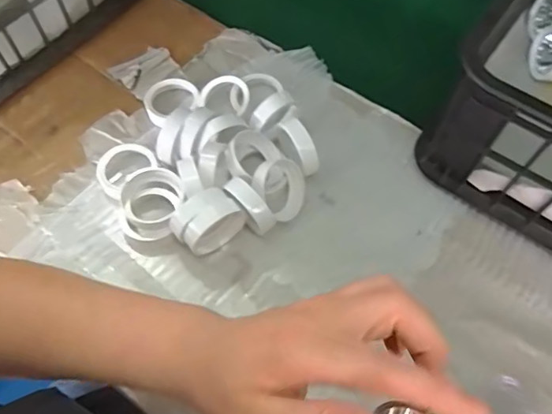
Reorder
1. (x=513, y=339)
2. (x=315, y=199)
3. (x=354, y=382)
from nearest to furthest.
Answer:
(x=354, y=382)
(x=513, y=339)
(x=315, y=199)

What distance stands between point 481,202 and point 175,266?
0.273 meters

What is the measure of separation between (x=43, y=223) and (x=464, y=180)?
0.371 meters

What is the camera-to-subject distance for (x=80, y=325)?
284mm

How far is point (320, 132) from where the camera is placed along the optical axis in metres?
0.465

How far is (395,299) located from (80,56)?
43.7cm

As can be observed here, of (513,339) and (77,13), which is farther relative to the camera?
(77,13)

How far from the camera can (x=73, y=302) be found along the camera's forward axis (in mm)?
296

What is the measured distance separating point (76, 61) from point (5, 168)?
0.141 meters

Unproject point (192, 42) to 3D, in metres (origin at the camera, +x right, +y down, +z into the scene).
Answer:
(-0.093, -0.182, 0.533)

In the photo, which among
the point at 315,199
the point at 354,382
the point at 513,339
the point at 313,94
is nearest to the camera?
the point at 354,382

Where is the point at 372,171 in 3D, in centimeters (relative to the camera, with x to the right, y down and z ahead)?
(9.0, -3.3, 45.3)

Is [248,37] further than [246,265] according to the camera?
Yes

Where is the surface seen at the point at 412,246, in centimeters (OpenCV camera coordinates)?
(11.8, 3.4, 42.1)

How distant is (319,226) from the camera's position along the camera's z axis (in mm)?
433

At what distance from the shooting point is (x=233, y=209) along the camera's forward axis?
384 millimetres

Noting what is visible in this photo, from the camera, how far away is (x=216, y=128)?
418 mm

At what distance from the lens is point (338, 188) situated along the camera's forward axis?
0.446 metres

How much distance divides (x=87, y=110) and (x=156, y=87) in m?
0.073

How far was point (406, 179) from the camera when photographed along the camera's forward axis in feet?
1.478

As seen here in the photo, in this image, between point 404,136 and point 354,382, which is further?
point 404,136

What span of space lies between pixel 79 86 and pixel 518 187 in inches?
17.00

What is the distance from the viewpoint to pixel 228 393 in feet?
0.790
